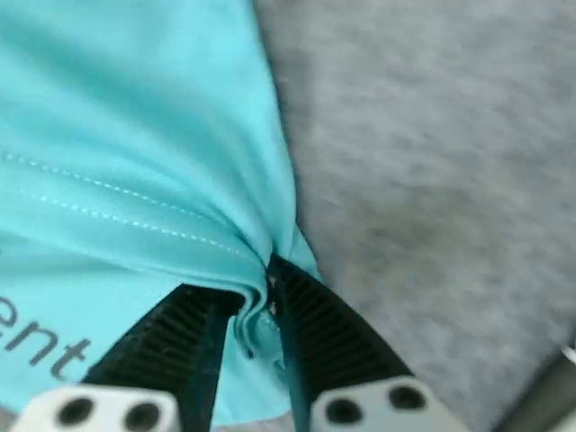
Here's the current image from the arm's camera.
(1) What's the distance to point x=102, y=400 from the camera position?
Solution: 7.4 cm
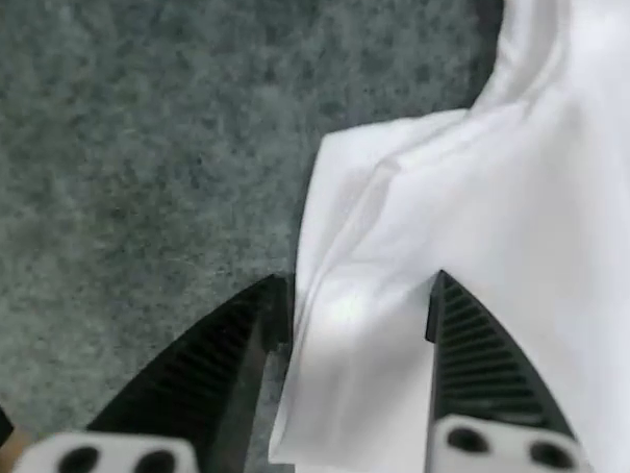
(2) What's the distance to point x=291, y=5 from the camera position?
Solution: 9.3 cm
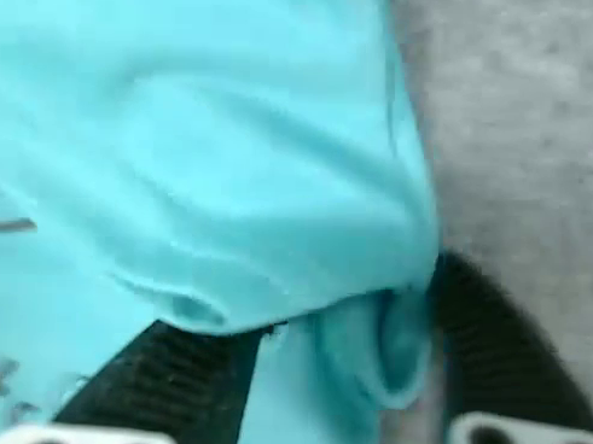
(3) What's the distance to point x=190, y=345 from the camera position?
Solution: 10.1 cm
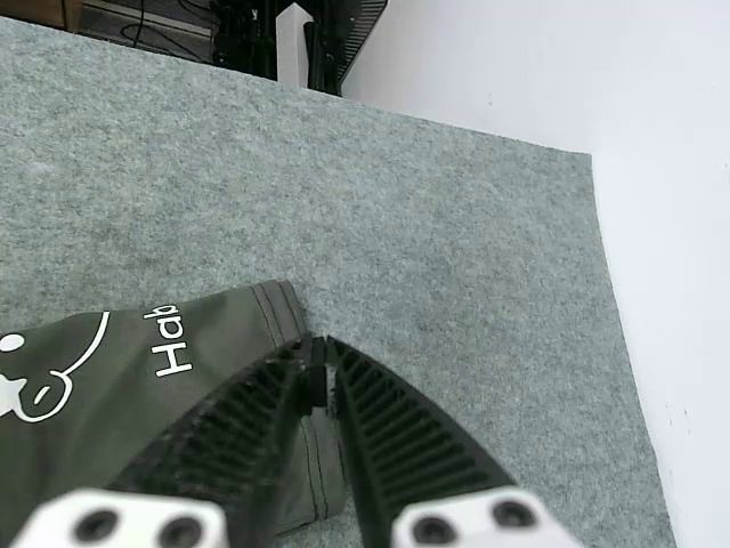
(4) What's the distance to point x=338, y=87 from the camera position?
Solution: 109.6 cm
